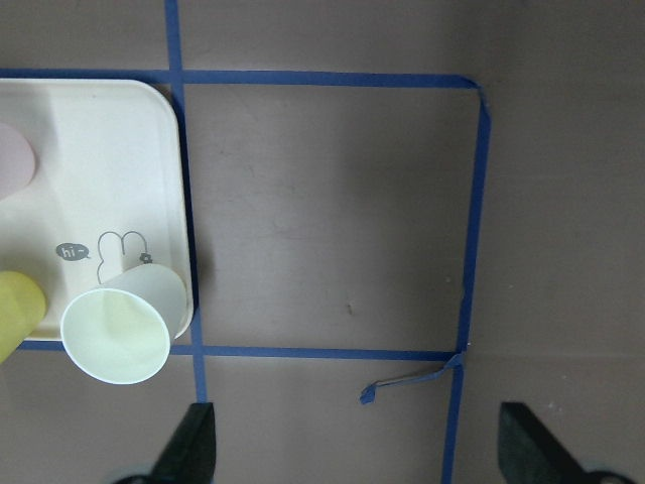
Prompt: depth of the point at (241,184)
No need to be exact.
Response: 38 cm

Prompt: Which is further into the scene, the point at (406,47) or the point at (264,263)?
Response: the point at (264,263)

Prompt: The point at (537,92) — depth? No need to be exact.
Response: 36 cm

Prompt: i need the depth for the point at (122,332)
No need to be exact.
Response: 39 cm

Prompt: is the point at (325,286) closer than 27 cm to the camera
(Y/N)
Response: N

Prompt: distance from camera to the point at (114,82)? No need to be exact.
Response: 35 cm

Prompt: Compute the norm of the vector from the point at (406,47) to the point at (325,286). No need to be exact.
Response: 20 cm

